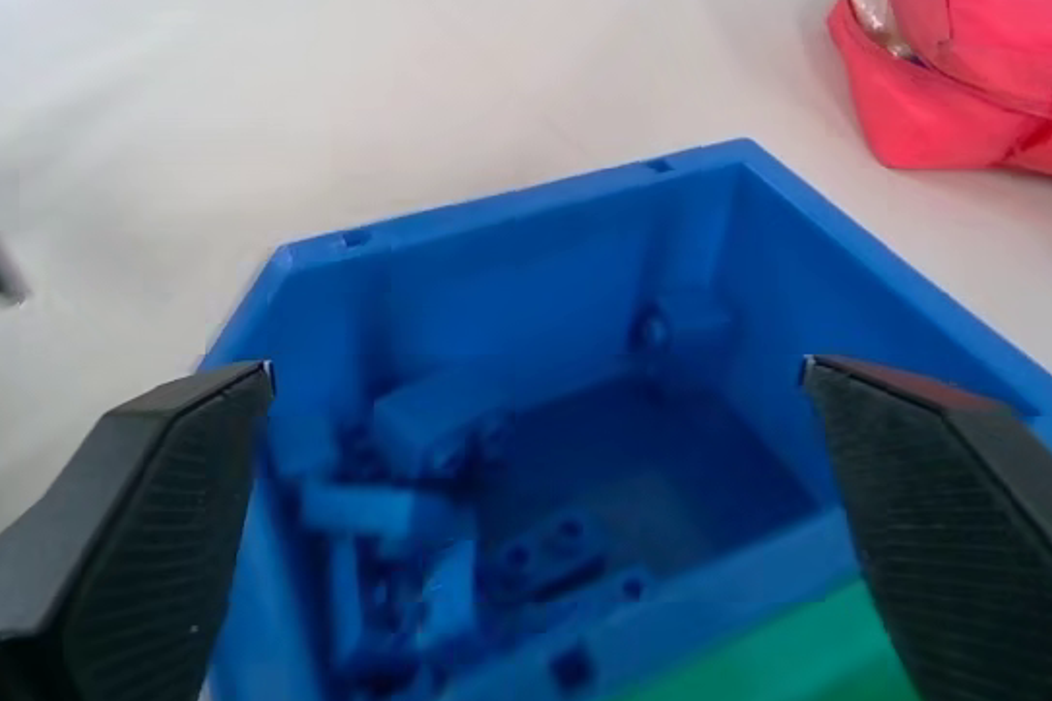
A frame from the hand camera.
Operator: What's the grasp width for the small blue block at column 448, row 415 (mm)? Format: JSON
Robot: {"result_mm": 35}
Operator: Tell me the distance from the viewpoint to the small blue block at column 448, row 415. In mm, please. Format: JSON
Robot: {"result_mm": 206}
